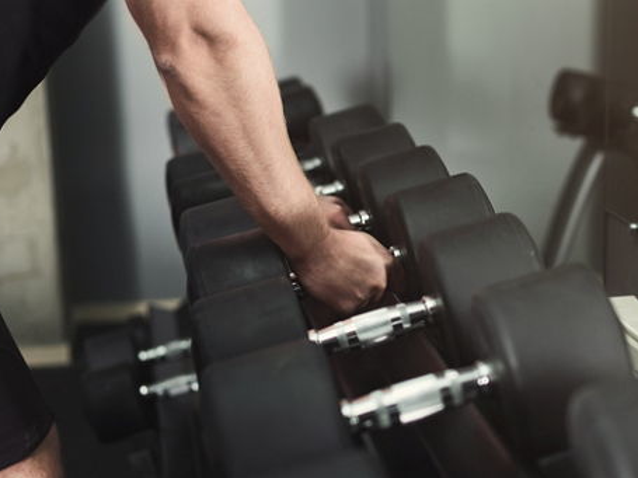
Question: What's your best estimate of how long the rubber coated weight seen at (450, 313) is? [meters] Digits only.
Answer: 0.31

